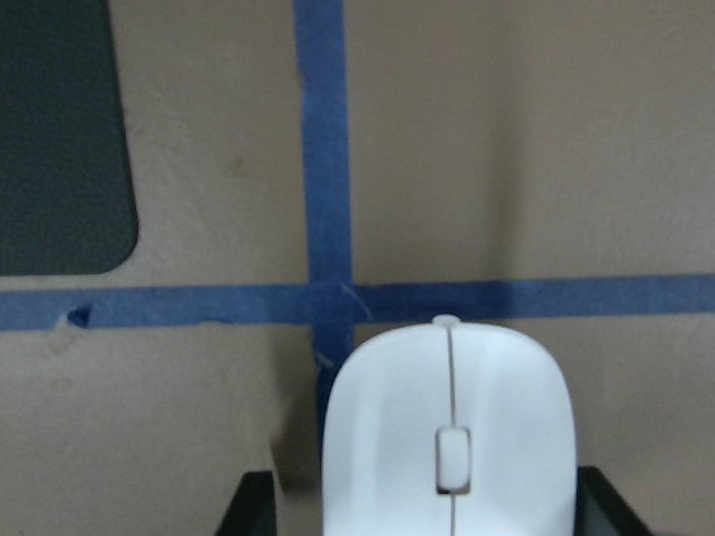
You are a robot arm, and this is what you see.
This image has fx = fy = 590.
Is the surface at x=330, y=302 at less than 6 centimeters from the camera? no
Find the depth of the surface at x=346, y=483. (in centimeters) Depth: 12.8 centimeters.
Less than 23 centimeters from the camera: is that where the surface at x=377, y=499 is? yes
please estimate depth for the surface at x=384, y=492
(in centimeters) 12.7 centimeters.
depth of the surface at x=456, y=206
(in centimeters) Depth: 13.2 centimeters.
Estimate the distance between the camera and the surface at x=69, y=175. (in centimeters) Close to 12.8 centimeters.
How far into the scene is the surface at x=10, y=29, counting from the camera (centimeters)? The camera is 11.9 centimeters from the surface at x=10, y=29.
